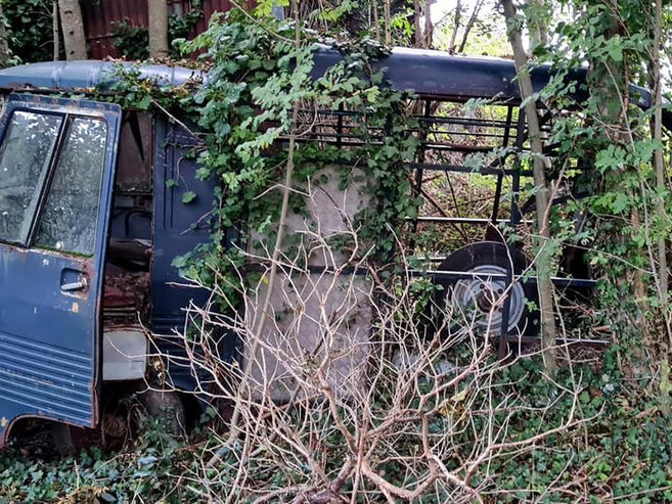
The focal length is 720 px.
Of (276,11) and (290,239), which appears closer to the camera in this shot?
(290,239)

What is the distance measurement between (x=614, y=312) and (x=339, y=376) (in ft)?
5.84

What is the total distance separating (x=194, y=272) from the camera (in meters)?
4.14

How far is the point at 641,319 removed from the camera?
4354 mm

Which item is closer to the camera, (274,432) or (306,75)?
(274,432)

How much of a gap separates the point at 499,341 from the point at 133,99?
2775mm

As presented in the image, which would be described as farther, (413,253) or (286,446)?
(413,253)

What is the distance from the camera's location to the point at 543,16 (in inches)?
165

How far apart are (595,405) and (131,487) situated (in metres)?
2.79

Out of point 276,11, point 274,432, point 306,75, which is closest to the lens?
point 274,432

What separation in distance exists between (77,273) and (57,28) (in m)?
5.17

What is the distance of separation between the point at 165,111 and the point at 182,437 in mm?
1962

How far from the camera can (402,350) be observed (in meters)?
3.46

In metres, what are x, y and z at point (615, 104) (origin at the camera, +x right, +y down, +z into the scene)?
(1.64, -0.87, 4.22)

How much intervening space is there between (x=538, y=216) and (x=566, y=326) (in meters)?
0.90

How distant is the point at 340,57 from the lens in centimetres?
438

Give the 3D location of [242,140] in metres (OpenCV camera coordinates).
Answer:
(-0.54, -0.65, 4.19)

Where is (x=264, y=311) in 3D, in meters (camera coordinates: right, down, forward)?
(-0.38, 0.31, 3.78)

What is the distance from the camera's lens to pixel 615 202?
13.4ft

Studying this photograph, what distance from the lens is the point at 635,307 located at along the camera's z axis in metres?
4.38

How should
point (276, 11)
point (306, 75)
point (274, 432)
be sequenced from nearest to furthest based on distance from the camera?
point (274, 432), point (306, 75), point (276, 11)

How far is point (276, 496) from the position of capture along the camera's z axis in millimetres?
3754

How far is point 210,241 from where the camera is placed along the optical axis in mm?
4403
